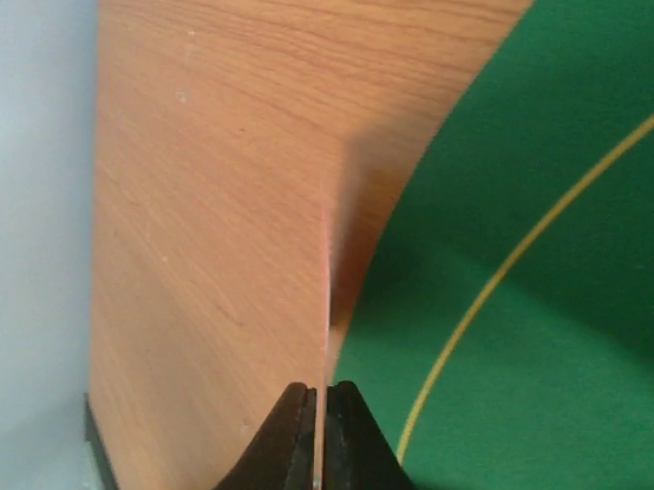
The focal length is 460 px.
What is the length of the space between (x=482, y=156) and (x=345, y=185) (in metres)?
0.054

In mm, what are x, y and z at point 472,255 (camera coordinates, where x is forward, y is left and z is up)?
(116, -36, -3)

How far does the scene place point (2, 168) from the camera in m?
0.452

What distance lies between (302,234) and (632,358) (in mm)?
115

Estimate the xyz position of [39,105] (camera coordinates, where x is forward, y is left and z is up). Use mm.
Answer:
(447, 284, 138)

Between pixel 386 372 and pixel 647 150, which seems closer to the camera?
pixel 647 150

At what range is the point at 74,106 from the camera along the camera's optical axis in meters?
0.464

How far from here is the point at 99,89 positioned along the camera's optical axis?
0.416 metres

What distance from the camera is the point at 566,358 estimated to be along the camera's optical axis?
0.327ft

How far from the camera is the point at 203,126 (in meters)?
0.241

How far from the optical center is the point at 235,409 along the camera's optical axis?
239mm

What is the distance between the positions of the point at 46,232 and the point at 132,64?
266 millimetres

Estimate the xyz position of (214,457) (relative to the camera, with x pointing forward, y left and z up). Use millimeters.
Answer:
(268, 66, -124)

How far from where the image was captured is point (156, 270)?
1.063ft

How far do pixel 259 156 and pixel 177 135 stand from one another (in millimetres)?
97

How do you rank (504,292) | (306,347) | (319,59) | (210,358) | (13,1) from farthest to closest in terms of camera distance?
(13,1), (210,358), (306,347), (319,59), (504,292)

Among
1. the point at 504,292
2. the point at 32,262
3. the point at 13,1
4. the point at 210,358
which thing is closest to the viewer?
the point at 504,292

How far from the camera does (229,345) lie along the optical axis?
238 millimetres

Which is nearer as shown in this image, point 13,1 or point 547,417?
point 547,417

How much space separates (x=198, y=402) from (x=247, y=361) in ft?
0.259

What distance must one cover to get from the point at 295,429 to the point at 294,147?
0.415ft

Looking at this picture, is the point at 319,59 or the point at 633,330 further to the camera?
the point at 319,59

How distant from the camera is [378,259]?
14.3 cm
